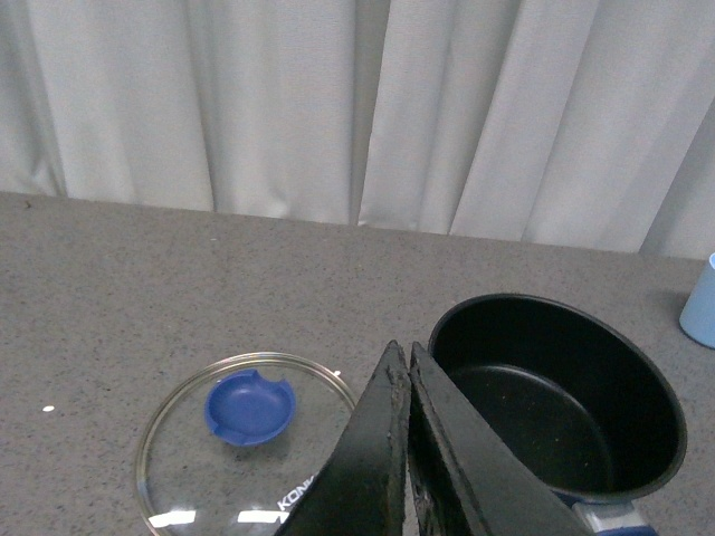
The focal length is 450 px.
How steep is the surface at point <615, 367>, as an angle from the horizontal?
81 deg
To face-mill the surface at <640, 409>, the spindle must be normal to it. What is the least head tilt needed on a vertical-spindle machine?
80 deg
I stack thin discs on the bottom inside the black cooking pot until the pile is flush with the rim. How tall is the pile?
82 mm
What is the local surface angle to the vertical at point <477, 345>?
3 deg
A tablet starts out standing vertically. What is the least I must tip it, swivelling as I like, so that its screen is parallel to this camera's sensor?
36 deg
